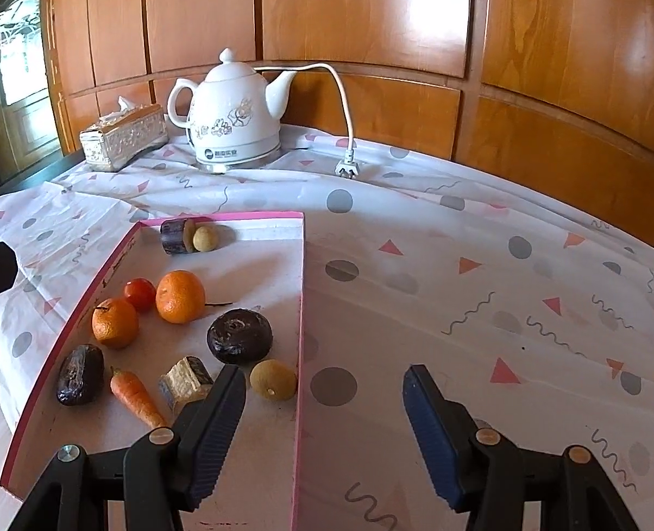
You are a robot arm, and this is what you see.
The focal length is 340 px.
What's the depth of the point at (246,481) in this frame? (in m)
0.153
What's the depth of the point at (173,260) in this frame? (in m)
0.310
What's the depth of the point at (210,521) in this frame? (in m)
0.132
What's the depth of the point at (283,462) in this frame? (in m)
0.165
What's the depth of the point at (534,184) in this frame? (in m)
0.429
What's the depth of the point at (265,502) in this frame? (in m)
0.144
